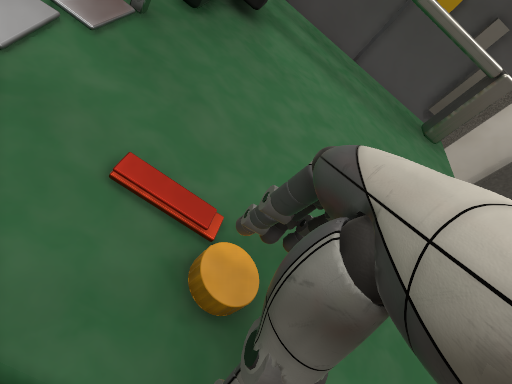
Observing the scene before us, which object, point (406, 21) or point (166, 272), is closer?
point (166, 272)

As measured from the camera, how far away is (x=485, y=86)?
0.768m

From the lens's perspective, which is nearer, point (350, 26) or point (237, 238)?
point (237, 238)

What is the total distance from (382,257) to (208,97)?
0.361 meters

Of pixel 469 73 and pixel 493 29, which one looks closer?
pixel 493 29

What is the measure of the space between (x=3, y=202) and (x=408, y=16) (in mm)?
1140

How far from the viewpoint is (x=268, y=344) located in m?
0.099

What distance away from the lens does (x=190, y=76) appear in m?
0.401

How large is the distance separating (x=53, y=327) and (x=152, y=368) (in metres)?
0.063

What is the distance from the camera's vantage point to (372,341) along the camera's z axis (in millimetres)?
323

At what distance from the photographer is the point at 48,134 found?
24.8 cm

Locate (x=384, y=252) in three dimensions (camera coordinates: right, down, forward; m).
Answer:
(0.029, 0.014, 0.074)

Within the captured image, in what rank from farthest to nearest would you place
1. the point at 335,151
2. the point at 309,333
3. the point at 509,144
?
the point at 509,144 > the point at 335,151 > the point at 309,333

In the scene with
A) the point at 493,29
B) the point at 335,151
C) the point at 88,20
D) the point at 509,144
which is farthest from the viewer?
the point at 509,144

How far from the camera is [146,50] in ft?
1.244

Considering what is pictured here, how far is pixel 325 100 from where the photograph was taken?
0.614m

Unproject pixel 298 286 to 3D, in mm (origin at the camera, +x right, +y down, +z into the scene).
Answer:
(12, 26, 88)

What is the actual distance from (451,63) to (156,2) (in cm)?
97.7

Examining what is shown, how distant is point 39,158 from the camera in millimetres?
233

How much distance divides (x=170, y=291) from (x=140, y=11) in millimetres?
362

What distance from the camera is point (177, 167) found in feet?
0.999

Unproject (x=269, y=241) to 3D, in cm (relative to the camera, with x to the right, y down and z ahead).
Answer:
(0.9, 3.4, 22.4)

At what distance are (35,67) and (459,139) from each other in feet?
12.590
